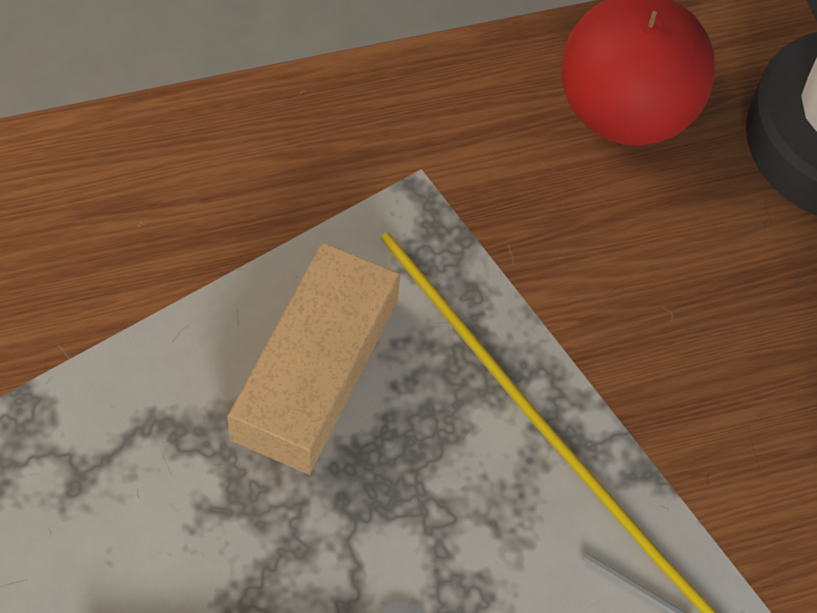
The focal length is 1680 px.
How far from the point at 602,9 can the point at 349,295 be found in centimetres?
20.4

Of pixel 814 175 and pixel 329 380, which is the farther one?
pixel 814 175

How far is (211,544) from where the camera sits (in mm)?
794

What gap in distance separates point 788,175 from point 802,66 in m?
0.064

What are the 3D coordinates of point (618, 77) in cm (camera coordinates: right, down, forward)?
(10.7, -11.7, 86.0)

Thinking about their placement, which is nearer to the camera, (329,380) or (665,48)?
(329,380)

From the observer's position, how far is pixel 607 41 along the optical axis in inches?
33.98

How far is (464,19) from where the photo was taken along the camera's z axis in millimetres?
1871

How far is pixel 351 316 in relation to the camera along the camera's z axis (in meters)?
0.823

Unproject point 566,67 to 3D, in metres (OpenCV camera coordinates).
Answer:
(0.083, -0.125, 0.885)

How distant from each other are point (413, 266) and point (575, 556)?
0.565 feet

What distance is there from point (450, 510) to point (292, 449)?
8.2 centimetres

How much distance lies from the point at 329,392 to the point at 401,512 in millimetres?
67

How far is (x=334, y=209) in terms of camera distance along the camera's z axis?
2.908 feet

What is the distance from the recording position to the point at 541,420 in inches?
32.63

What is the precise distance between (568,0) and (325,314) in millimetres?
1146

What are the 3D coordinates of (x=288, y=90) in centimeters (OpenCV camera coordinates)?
(-6.6, -11.8, 92.1)

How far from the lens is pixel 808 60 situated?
907 mm

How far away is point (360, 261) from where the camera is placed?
0.838m

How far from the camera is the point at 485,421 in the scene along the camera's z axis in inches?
32.79

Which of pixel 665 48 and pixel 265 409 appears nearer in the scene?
pixel 265 409
